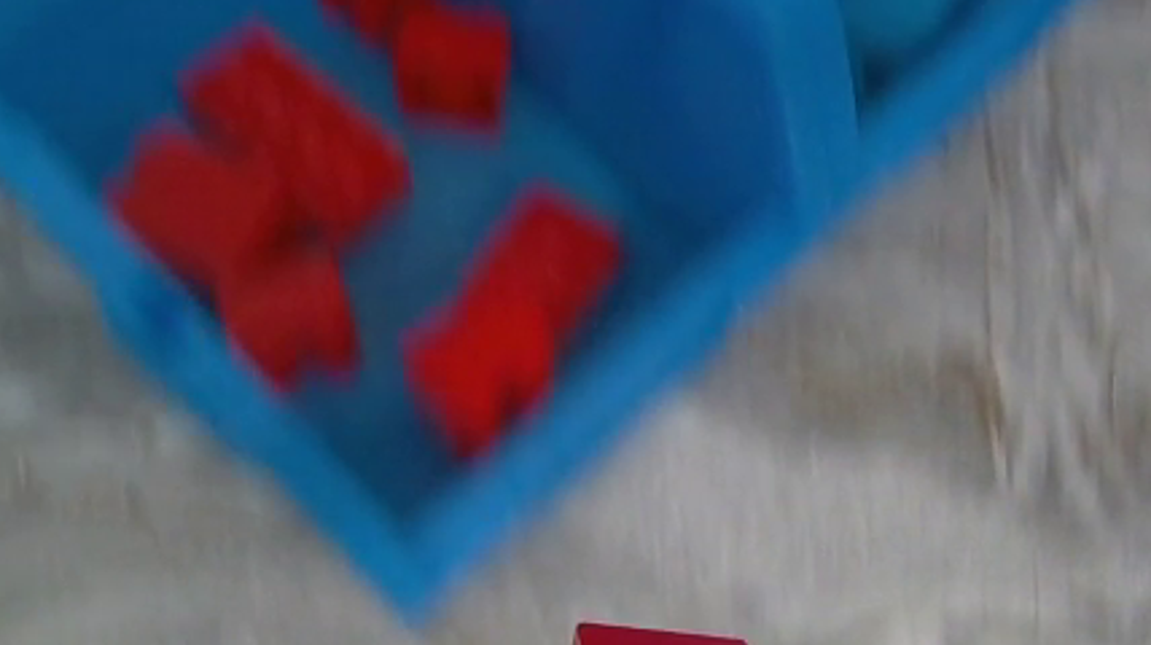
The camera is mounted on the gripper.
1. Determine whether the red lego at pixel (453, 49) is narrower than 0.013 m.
No.
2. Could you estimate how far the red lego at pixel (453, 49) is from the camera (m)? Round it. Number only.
0.31
